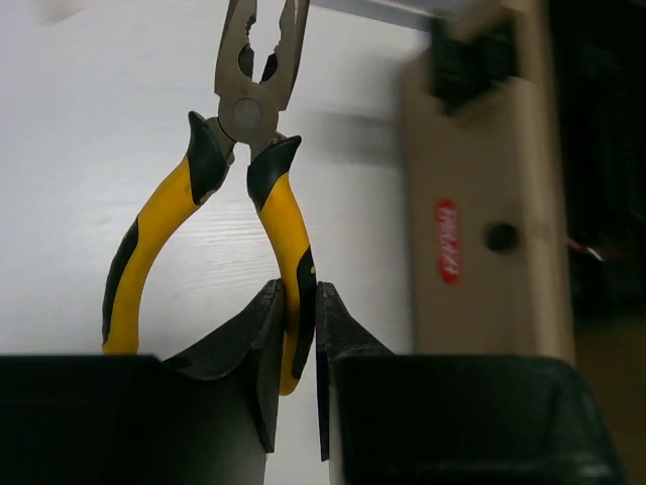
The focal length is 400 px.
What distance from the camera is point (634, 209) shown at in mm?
312

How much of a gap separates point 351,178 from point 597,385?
0.353 m

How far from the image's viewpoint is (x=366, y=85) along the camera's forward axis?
1.382 feet

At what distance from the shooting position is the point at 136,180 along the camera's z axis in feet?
1.041

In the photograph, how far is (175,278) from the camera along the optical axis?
1.058ft

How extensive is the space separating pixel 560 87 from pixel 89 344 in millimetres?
444

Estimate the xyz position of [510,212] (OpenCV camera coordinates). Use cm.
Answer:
(13.9, -2.4, 28.1)

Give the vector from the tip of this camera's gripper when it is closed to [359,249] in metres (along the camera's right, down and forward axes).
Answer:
(0.050, -0.014, 0.249)

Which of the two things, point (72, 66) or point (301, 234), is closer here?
point (301, 234)

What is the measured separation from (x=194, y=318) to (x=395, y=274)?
0.204 m

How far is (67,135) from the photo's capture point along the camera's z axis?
29.9 cm

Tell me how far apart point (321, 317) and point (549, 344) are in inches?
8.45

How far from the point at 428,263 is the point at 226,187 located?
0.675ft

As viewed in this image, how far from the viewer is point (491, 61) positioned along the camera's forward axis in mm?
283

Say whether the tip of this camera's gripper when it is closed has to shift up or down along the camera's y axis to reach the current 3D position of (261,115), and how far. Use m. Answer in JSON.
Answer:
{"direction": "up", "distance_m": 0.056}

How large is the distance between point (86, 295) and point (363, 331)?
0.272 m

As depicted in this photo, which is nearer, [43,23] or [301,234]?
[301,234]

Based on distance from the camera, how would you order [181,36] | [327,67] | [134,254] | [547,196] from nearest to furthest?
1. [134,254]
2. [547,196]
3. [181,36]
4. [327,67]

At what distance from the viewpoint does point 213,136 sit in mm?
118

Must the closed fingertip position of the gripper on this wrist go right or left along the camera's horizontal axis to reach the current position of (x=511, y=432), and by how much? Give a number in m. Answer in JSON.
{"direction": "right", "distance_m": 0.020}

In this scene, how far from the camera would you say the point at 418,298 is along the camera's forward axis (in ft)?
1.333

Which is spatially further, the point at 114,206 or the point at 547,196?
the point at 114,206

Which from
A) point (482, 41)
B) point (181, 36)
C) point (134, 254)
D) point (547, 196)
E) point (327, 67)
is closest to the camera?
point (134, 254)

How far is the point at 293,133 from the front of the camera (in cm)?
38.0

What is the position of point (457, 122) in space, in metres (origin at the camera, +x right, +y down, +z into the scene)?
(0.123, -0.107, 0.340)

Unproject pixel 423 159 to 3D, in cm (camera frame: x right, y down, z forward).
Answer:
(10.8, -8.7, 39.6)

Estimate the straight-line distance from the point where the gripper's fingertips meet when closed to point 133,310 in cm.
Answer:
5.9
